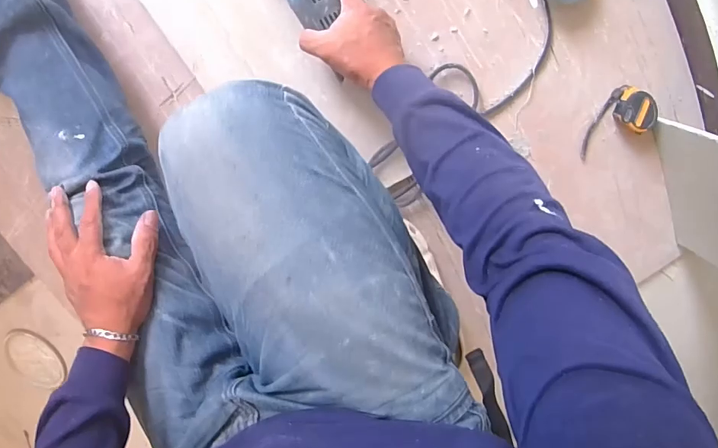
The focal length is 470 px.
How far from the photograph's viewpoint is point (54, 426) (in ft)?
1.053

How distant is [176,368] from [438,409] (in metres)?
0.240

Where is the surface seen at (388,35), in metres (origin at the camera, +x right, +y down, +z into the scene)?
(0.037, -0.194, 0.464)

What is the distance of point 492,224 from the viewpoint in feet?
1.196

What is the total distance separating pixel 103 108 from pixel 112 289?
8.24 inches

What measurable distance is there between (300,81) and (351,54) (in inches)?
5.16

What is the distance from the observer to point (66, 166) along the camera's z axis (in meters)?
0.433

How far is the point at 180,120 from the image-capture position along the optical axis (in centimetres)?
32.4

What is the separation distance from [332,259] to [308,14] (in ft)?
0.960

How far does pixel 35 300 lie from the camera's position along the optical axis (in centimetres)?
69.9

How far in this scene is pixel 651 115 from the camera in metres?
0.571

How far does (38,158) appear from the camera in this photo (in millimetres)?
438

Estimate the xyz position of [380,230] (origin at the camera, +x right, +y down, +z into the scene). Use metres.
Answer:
(0.016, 0.005, 0.353)

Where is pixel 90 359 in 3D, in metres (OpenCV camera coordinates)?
(-0.235, 0.122, 0.358)

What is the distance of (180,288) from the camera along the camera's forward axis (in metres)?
0.425

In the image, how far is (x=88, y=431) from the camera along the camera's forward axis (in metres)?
0.319

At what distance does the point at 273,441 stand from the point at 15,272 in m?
0.674
